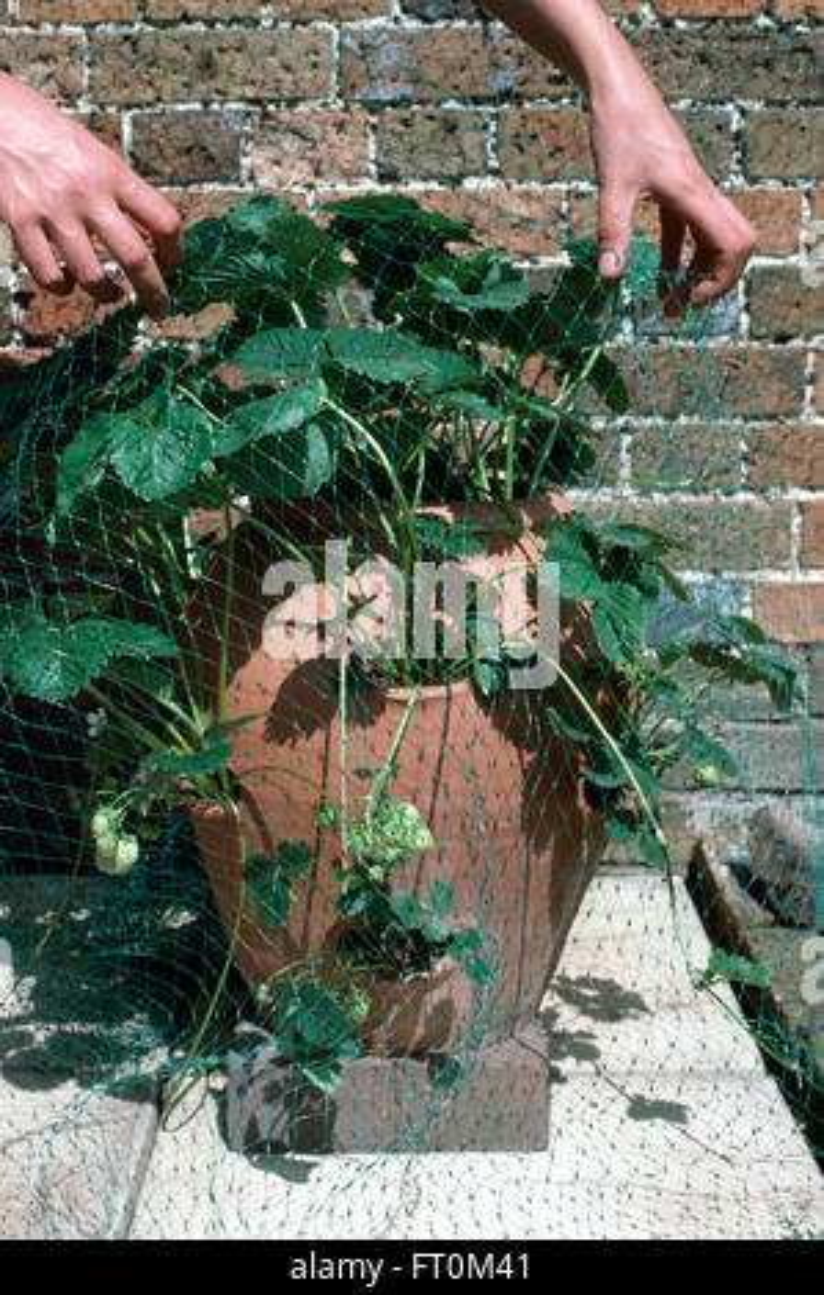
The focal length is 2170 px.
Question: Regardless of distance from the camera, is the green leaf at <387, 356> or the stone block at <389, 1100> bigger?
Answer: The stone block

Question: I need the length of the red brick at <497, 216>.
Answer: 0.21 meters

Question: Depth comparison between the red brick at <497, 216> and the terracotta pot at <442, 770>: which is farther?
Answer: The red brick

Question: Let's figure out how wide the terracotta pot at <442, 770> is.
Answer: 0.32 meters

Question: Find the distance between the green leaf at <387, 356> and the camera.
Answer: 1.44 meters

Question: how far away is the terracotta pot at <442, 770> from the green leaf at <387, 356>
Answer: 0.29 meters

